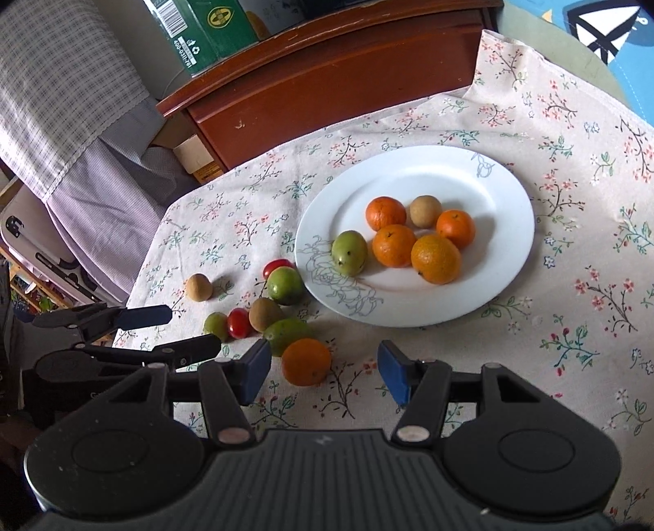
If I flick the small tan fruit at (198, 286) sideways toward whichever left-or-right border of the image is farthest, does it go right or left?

Right.

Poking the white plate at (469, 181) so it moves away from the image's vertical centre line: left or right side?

Left.

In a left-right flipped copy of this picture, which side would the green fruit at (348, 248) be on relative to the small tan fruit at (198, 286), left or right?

Left.

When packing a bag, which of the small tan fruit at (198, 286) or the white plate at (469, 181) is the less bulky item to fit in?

The small tan fruit.

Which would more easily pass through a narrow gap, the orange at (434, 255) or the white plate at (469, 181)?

The orange.

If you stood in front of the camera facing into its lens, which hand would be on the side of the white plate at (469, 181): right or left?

Left.

